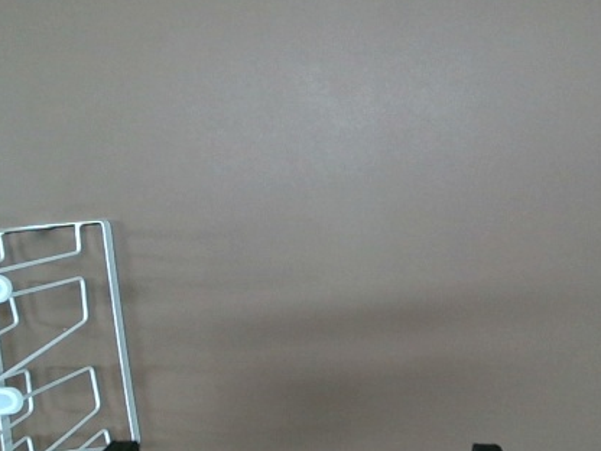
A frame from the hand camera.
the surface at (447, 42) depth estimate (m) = 0.503
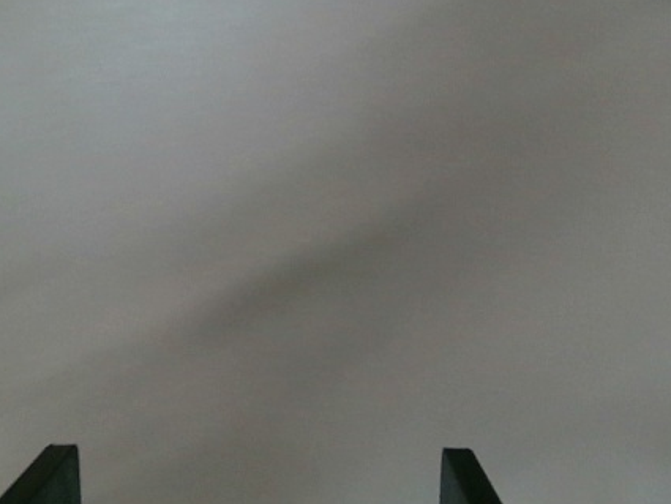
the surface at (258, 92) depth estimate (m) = 0.438
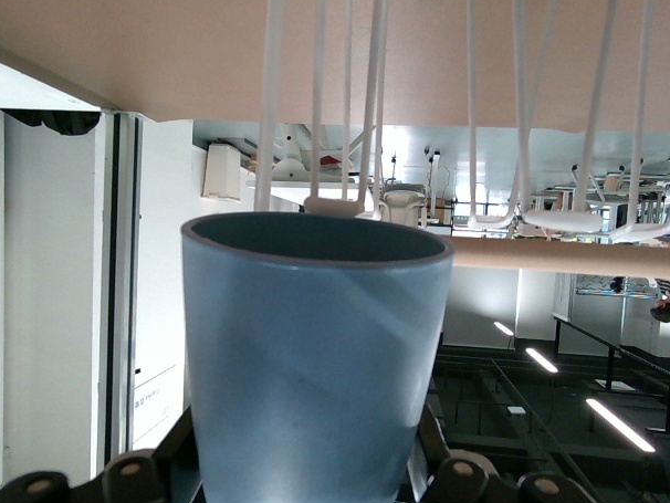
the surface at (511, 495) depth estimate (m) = 0.104
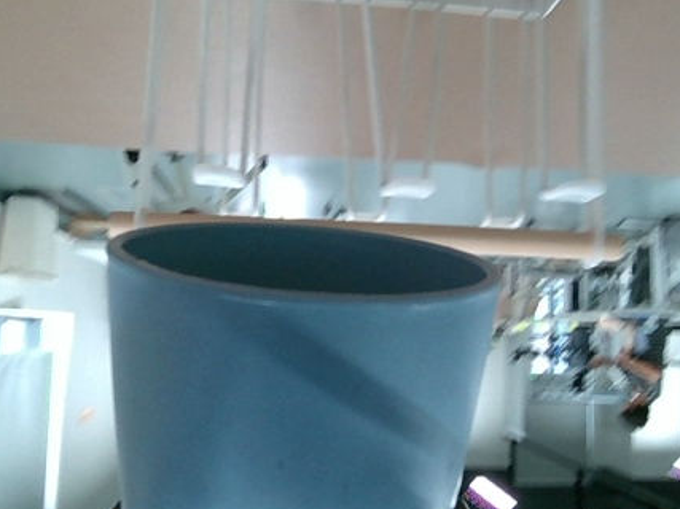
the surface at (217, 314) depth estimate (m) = 0.084
